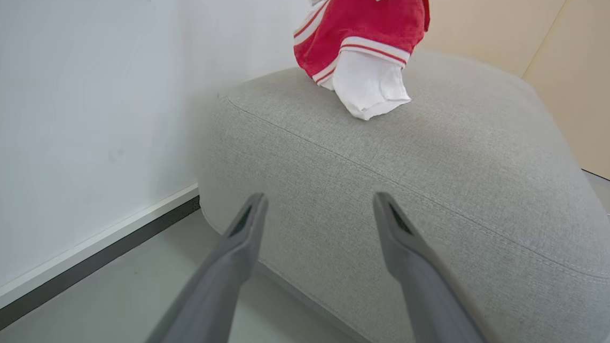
Prompt: Camera-to-spot at 459,4 range? Give it in inches. Reply in plain English.
Response: 42.5 in from the camera.

Prompt: Checking: how far is the white baseboard near 78,255 from my camera right now? Give it in inches. Reply in plain English.
Response: The depth is 16.4 in.

Prompt: How far off is the plain white wall near 78,82 from whoever took this picture? Give it in inches. Reply in plain English.
Response: I'd say 13.2 in.

